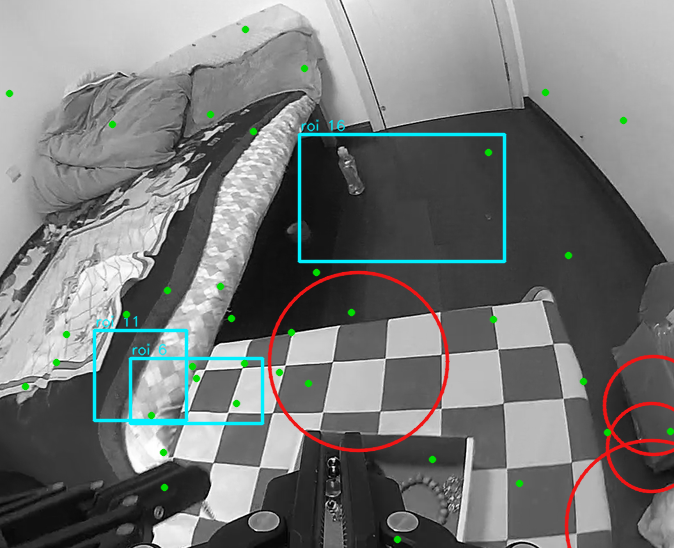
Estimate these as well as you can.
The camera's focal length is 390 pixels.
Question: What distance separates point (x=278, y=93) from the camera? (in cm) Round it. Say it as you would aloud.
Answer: One hundred seventy-eight centimetres

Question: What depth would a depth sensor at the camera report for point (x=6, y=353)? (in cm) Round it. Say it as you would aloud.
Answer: Ninety-four centimetres

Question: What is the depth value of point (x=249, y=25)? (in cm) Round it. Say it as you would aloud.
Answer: One hundred eighty-three centimetres

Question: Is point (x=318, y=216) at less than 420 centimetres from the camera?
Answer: Yes

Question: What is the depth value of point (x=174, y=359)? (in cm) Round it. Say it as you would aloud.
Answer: Sixty-six centimetres

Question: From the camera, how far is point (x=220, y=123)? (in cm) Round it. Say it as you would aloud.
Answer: One hundred seventy-eight centimetres

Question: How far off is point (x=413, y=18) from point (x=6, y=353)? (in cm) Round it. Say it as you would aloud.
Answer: Two hundred thirty-seven centimetres

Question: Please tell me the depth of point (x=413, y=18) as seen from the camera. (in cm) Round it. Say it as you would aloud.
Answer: One hundred eighty centimetres

